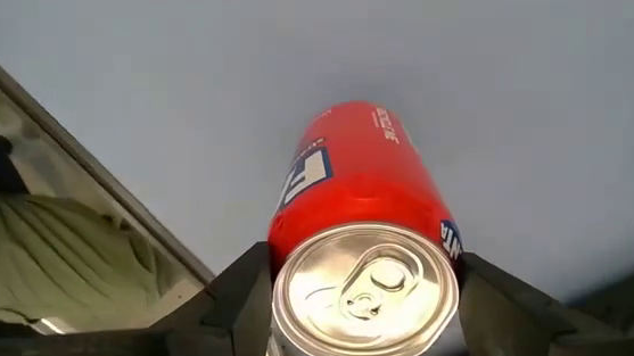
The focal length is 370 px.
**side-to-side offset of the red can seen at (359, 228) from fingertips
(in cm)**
left 0.5 cm

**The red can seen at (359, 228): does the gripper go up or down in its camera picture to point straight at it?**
up

